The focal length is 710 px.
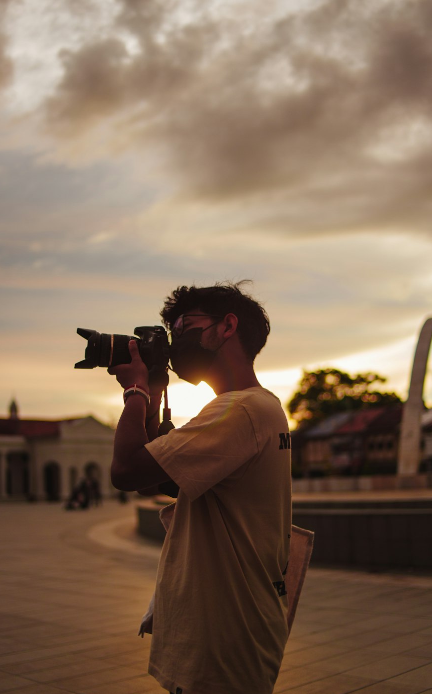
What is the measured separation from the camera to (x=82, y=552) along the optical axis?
16038mm

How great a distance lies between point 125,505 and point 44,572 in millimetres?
33299

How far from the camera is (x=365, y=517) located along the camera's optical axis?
11665 millimetres

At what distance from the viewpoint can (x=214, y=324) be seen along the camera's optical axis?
96.2 inches

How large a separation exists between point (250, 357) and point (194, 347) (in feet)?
0.70

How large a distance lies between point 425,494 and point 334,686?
1795 cm

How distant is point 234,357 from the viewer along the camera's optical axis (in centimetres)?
246

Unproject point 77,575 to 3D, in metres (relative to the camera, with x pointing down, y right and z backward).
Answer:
(3.90, -2.36, -12.02)

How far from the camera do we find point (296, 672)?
571 centimetres

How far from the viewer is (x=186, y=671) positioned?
2069mm

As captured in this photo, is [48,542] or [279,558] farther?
[48,542]

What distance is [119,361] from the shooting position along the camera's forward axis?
8.02 feet

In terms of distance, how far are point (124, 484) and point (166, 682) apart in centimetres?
61

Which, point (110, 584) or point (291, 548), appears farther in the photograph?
point (110, 584)

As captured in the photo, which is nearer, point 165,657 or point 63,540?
point 165,657

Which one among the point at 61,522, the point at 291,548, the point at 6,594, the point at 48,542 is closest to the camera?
the point at 291,548

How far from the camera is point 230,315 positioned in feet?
7.99

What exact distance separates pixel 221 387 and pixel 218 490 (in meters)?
0.41

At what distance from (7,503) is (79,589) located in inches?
2138

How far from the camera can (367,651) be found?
20.6 feet

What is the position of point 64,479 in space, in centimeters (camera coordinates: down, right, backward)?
(1322, -1504, -7049)

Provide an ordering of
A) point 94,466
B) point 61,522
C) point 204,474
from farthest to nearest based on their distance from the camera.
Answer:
point 94,466 → point 61,522 → point 204,474

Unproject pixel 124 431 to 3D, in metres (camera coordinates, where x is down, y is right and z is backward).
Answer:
(0.27, -0.29, -2.24)
